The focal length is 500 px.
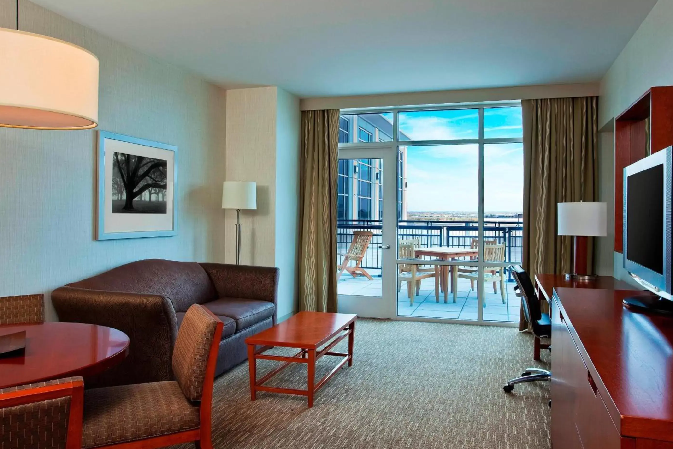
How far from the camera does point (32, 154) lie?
10.6 ft

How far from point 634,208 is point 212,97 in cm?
420

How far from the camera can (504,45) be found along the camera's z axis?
400cm

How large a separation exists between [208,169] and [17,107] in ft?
11.3

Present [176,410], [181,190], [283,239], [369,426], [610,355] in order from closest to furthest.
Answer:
1. [610,355]
2. [176,410]
3. [369,426]
4. [181,190]
5. [283,239]

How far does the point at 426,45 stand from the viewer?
4.02 metres

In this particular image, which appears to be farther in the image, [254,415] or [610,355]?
[254,415]

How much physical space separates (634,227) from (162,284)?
335cm

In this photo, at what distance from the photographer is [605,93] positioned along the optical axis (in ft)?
15.8

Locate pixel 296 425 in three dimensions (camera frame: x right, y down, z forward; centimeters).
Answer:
(-24, 119, 298)

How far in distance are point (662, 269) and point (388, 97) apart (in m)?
4.24

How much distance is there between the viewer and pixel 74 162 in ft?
11.8

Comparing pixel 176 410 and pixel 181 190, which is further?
pixel 181 190

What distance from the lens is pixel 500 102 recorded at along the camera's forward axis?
5529mm

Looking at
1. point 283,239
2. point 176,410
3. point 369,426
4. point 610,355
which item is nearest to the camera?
point 610,355

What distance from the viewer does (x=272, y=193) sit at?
544 centimetres

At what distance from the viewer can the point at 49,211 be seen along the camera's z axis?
3380 mm

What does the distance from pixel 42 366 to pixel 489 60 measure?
4054mm

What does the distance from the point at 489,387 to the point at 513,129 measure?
3.08 metres

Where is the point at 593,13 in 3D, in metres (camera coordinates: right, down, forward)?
(1.73, -1.42, 3.36)

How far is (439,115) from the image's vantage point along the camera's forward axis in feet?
19.2

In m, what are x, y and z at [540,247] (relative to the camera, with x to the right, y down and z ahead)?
(2.16, 0.24, 5.30)

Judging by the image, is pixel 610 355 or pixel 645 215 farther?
pixel 645 215
